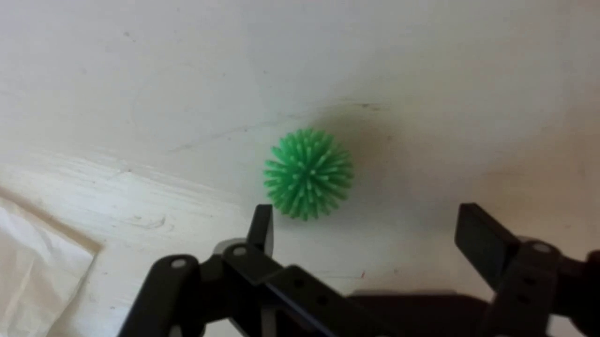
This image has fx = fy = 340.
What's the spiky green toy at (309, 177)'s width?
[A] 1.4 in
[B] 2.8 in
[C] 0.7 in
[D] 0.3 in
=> A
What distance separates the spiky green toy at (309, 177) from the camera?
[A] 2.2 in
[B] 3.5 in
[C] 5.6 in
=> C
